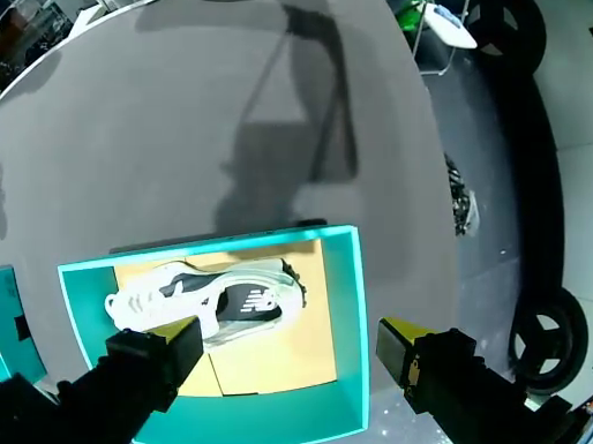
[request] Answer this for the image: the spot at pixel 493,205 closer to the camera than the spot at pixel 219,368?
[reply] No
